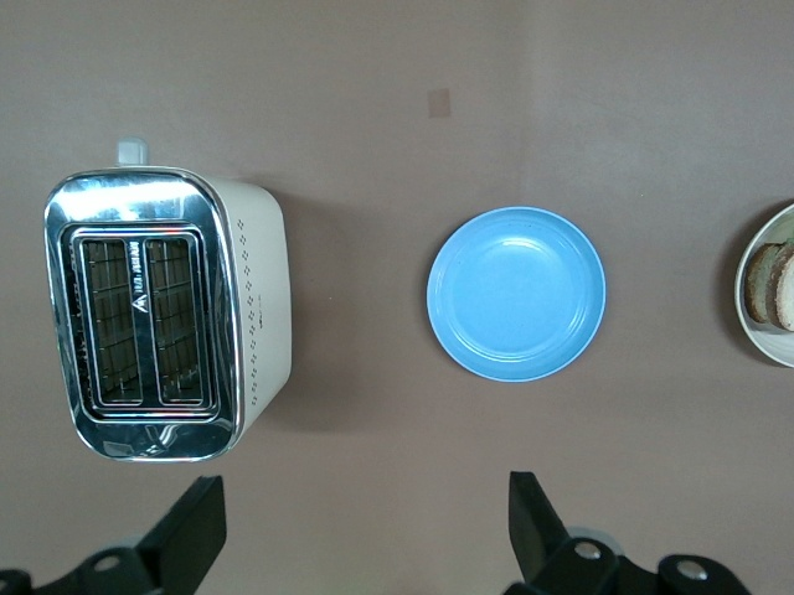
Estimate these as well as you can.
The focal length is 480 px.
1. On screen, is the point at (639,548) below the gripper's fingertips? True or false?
true
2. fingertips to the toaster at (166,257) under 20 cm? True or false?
false
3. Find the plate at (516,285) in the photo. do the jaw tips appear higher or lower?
lower
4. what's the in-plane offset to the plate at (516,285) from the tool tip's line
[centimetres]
right by 14 cm, then up by 5 cm
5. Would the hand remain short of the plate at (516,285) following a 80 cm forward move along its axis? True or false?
false
